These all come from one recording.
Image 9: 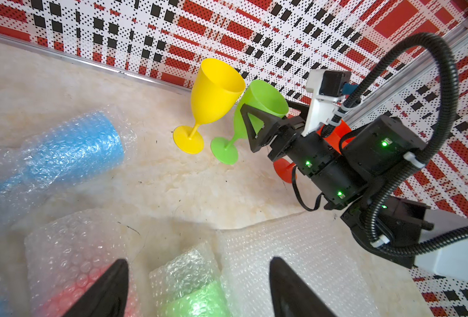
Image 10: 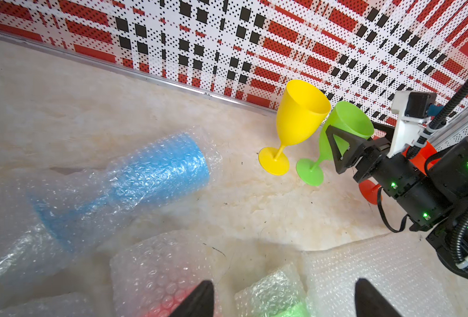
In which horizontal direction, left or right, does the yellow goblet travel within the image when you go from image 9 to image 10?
right

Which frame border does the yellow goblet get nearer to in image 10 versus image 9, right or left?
right

